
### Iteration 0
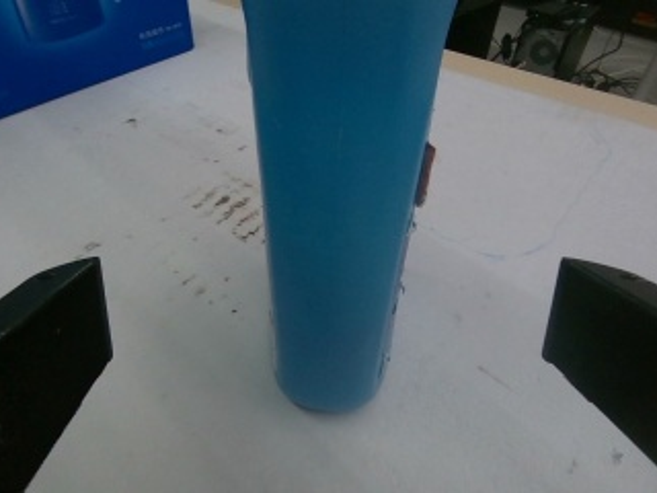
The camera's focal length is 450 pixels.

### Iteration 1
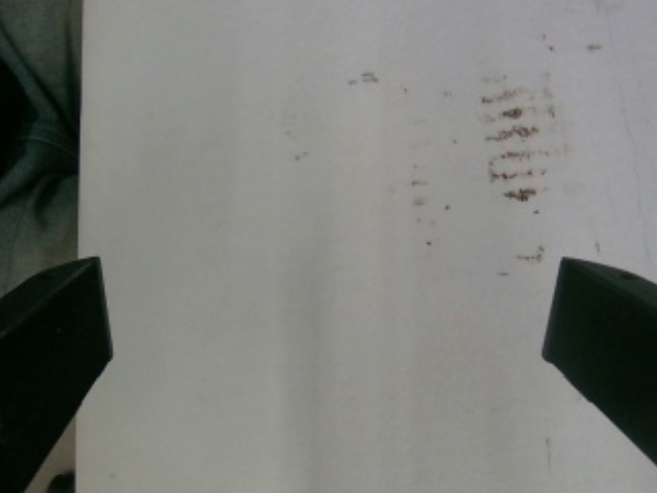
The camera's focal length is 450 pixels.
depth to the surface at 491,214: 0.244 m
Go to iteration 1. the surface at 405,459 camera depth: 0.225 m
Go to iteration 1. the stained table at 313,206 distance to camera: 0.238 m
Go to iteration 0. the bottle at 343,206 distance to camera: 0.107 m
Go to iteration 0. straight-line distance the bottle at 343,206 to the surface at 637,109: 0.402 m
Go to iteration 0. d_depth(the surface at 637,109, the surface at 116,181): 0.116 m
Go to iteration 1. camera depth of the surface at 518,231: 0.244 m
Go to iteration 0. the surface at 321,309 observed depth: 0.132 m
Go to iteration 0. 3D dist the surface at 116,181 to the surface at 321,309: 0.215 m
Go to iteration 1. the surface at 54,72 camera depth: 0.340 m
